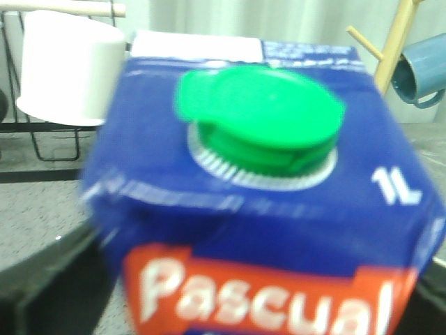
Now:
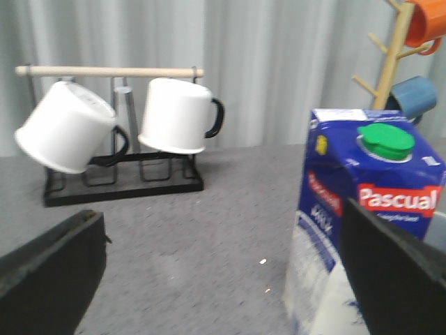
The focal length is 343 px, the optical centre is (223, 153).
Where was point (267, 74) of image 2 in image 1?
[237, 25]
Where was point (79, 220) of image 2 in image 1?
on the gripper
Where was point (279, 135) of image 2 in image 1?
hidden
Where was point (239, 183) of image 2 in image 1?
hidden
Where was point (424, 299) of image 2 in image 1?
on the gripper
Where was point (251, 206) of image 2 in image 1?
hidden
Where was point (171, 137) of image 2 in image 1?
[47, 96]
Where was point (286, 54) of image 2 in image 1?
out of view
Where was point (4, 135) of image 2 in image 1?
out of view
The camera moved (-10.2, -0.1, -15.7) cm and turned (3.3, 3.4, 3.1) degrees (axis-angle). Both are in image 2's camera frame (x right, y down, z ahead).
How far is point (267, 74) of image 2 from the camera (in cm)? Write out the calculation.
Match in image 1: (237, 25)
Lens distortion: small
Without the rotation = (237, 25) rotated by (-3.3, -3.4, -3.1) degrees = (210, 47)
Disparity in x = 210 − 267 = -57 px
Pixels from centre = 210 − 223 = -13 px
Depth = (focal length × move right − pixels from centre × move ahead) / disparity = (343 × (-10.2) − (-13) × (-15.7)) / (-57) = (-3498.6 − 204.1) / (-57) = -3702.7 / (-57) = 65.0 cm
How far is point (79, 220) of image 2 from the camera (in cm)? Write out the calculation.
Match in image 1: it moves with the camera, so can't triangulate
Depth ≈ 10.2 cm
